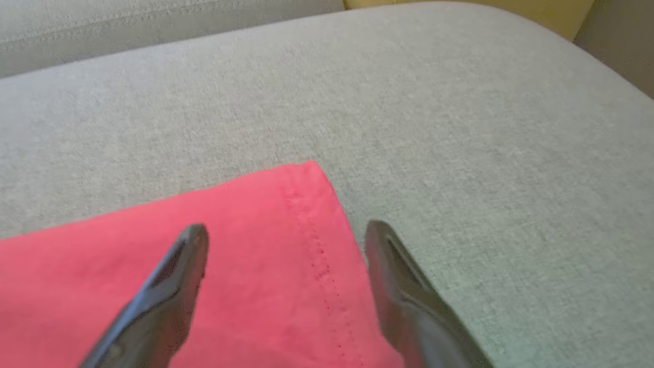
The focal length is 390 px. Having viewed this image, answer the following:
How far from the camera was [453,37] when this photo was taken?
294 mm

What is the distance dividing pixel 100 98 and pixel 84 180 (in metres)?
0.08

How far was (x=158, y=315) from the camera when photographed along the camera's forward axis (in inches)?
2.96

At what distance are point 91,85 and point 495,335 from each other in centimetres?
26.2

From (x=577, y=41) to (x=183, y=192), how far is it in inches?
23.30

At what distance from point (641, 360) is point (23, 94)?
0.34 meters

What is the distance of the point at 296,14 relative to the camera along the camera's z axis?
0.44 meters

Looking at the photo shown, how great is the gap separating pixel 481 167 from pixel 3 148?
24.9 centimetres

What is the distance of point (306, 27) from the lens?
12.06 inches

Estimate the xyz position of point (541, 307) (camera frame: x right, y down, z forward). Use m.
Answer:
(0.079, 0.046, 0.150)

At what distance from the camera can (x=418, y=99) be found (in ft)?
0.76

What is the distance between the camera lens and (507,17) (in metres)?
0.34

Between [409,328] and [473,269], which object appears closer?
[409,328]

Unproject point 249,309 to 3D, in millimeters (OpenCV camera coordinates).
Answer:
(-25, 41, 123)

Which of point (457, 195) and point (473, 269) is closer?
point (473, 269)

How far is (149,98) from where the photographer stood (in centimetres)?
22.5

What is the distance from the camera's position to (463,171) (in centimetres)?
19.4

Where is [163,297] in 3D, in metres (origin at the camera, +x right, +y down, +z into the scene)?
(-0.035, 0.025, 0.079)

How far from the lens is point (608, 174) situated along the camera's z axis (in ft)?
0.67

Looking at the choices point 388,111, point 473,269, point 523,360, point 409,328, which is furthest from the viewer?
point 388,111

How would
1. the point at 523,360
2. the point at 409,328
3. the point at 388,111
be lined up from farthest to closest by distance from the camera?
the point at 388,111
the point at 523,360
the point at 409,328

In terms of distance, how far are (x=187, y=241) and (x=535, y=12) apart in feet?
1.76

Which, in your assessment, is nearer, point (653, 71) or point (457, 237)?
point (457, 237)
